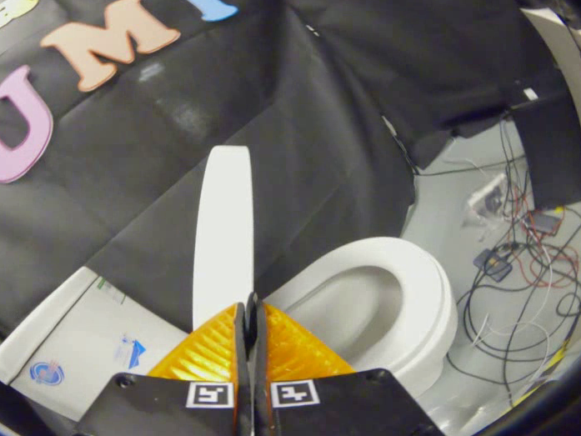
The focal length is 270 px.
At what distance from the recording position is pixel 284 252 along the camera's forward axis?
2.734ft

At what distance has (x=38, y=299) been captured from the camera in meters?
0.463

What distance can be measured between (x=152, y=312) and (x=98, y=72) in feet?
2.578

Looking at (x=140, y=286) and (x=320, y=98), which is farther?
(x=320, y=98)

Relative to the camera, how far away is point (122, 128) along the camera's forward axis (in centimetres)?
57.5

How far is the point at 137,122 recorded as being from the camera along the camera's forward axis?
0.592 metres

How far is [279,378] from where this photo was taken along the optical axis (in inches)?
3.06

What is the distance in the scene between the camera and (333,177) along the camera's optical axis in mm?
910

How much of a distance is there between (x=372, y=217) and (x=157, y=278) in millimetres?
761

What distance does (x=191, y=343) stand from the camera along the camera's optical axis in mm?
94

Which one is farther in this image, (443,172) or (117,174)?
(443,172)

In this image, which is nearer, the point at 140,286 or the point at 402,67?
the point at 140,286

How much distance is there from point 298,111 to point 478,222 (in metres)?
0.768

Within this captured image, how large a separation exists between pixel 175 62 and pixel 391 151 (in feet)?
2.909

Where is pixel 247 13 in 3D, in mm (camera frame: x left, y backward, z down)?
(122, -706, -839)

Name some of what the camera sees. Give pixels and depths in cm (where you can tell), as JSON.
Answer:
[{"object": "dark panel", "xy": [554, 149]}, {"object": "white toilet lid", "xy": [222, 224]}, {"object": "black cloth wall", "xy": [179, 141], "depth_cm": 66.4}, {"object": "white tank", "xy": [79, 345]}]

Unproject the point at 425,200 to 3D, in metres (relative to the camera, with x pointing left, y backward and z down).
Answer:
(-0.598, -1.099, -0.078)

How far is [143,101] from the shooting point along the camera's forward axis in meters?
0.590
